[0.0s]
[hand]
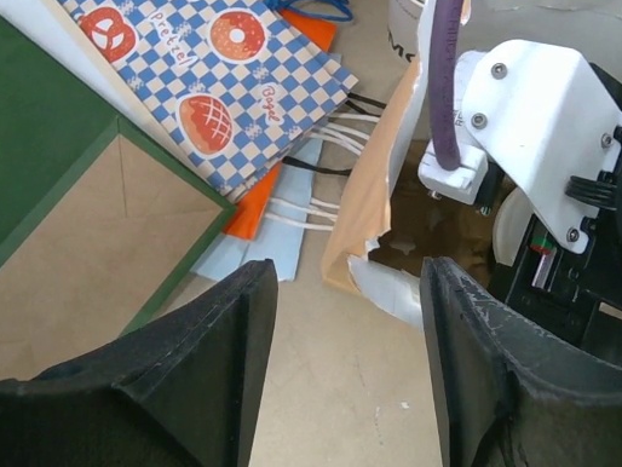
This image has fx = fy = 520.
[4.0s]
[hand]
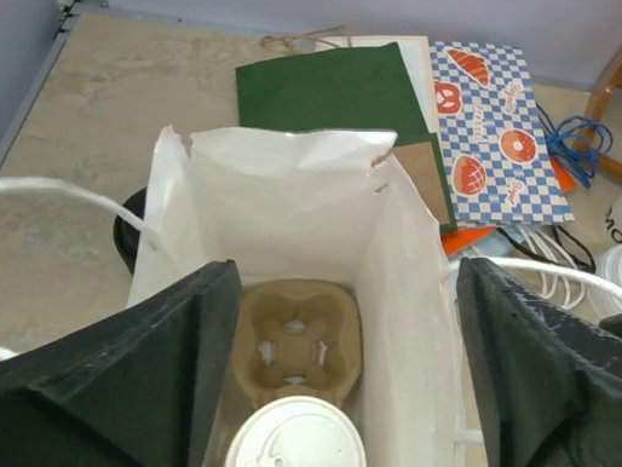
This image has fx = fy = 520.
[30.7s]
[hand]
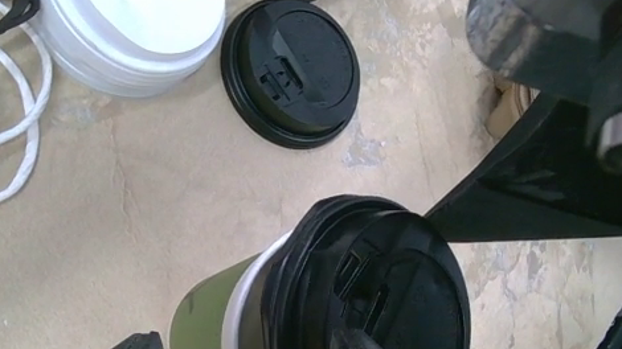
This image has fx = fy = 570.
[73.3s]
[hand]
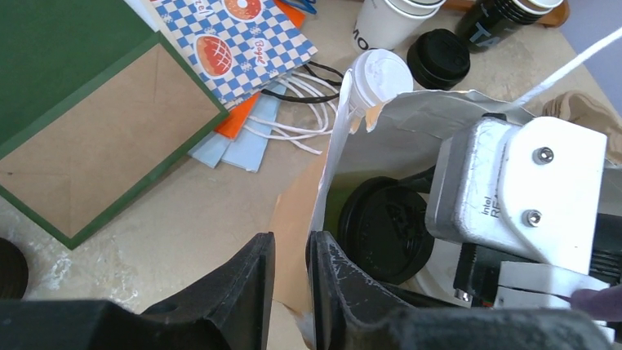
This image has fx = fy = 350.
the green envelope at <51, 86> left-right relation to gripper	left
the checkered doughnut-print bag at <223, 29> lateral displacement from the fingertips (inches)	left: 3.8
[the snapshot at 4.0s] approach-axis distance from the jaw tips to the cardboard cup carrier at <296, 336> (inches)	4.9
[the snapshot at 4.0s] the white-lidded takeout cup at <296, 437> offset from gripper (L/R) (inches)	left: 1.7
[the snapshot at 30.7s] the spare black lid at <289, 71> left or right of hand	right
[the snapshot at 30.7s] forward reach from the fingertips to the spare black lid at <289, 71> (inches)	8.4
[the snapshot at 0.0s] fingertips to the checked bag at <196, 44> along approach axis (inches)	11.3
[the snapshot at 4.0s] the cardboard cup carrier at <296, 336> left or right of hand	left
